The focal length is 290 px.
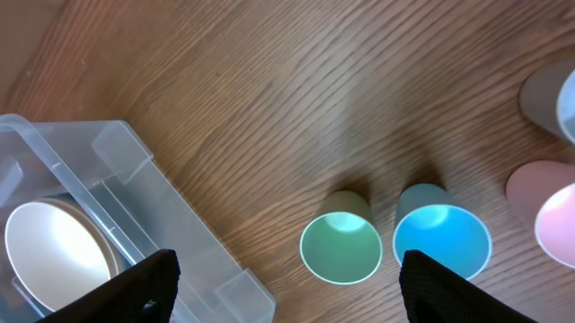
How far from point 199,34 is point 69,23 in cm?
19.7

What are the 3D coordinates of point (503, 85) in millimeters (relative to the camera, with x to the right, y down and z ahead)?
(207, -71, 274)

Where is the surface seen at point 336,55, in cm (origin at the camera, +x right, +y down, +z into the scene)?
(5.4, -11.1, 30.7)

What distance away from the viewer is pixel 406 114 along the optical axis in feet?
0.996

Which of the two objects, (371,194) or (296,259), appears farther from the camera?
(296,259)

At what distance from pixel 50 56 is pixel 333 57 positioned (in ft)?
1.314

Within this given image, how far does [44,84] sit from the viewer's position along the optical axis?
1.403 feet

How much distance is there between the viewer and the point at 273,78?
332 millimetres

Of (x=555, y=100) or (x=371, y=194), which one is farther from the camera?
(x=371, y=194)

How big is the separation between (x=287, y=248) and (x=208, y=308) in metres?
0.117

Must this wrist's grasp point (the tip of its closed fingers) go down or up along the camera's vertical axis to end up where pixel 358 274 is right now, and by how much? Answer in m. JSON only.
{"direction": "down", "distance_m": 0.076}

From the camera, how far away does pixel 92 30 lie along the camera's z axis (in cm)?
38.1

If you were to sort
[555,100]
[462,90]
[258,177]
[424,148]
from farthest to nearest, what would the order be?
[258,177], [424,148], [462,90], [555,100]

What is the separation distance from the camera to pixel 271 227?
0.382m

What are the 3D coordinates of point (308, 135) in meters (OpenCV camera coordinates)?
(0.027, -0.028, 0.338)

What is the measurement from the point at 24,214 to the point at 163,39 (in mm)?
288

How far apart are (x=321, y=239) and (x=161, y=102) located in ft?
0.873

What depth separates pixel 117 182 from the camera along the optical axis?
1.103 ft

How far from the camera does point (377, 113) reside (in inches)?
12.24

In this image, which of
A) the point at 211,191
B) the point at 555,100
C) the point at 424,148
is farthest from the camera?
the point at 211,191

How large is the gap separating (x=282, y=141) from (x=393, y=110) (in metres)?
0.128

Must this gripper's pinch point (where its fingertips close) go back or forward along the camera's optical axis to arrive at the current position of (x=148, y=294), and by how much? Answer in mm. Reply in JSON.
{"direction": "back", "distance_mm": 17}

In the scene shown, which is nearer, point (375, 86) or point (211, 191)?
point (375, 86)

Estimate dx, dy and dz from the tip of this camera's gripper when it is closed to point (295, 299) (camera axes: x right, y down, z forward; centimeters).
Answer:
(1.4, 15.7, 30.7)

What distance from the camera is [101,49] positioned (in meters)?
0.385

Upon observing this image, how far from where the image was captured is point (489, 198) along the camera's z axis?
30.2 cm

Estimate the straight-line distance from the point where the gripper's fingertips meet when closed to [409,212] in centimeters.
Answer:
19.1
